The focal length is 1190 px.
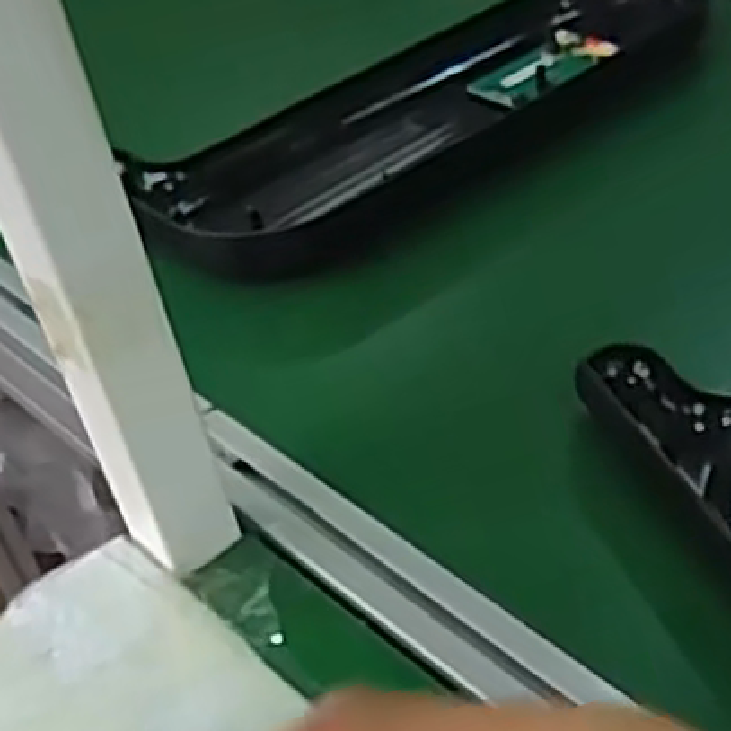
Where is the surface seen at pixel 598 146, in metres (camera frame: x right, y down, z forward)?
(0.169, -0.158, 0.866)

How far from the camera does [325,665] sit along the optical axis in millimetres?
516

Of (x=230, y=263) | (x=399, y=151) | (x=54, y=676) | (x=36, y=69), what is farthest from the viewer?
(x=399, y=151)

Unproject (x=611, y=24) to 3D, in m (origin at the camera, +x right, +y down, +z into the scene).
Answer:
(0.198, -0.272, 0.964)

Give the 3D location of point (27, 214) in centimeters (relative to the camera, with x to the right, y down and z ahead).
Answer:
(-12.4, -5.5, 45.7)

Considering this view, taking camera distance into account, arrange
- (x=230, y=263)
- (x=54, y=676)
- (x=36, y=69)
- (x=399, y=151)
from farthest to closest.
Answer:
(x=399, y=151)
(x=230, y=263)
(x=54, y=676)
(x=36, y=69)

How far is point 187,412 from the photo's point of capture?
529 millimetres

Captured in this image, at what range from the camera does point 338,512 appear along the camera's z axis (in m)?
0.59

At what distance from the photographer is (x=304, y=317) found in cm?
79.5

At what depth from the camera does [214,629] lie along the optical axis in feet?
1.77

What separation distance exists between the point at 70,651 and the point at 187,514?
8.1 cm

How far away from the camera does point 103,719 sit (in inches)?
20.06

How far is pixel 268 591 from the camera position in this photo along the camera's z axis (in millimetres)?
554

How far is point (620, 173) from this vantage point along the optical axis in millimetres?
852

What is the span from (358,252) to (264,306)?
72 mm

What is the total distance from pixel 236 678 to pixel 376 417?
320 mm

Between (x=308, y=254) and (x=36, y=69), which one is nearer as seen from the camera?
(x=36, y=69)

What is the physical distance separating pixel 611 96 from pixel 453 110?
0.12m

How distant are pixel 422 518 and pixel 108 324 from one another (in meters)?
0.38

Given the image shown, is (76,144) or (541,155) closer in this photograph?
(76,144)

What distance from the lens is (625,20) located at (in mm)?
954

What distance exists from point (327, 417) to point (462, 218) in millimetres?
170
